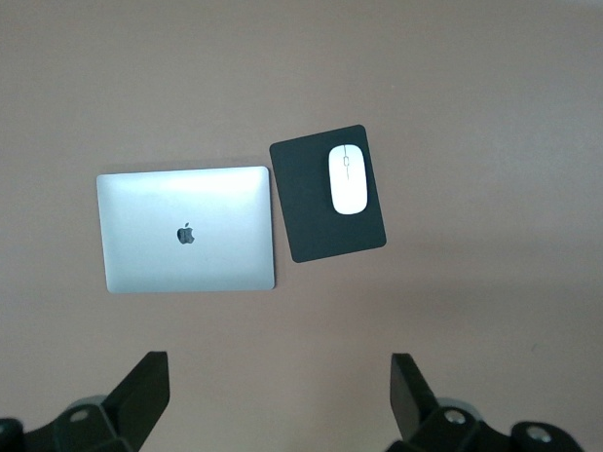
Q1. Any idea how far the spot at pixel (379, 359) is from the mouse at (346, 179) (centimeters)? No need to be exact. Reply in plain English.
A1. Around 32 centimetres, point to point.

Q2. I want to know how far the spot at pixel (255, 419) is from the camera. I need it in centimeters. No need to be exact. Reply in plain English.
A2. Close to 69 centimetres.

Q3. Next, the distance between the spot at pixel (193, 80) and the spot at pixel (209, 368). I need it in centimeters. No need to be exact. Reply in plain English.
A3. Roughly 51 centimetres in a straight line.

